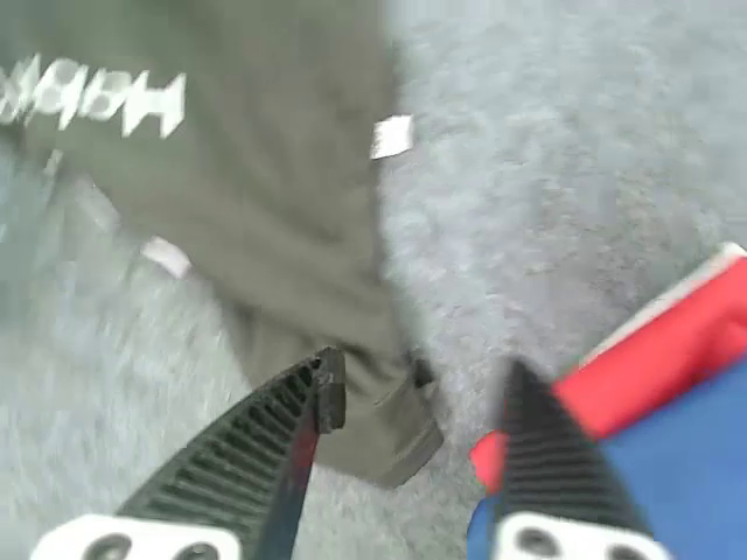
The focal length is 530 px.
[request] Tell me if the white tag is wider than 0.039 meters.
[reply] No
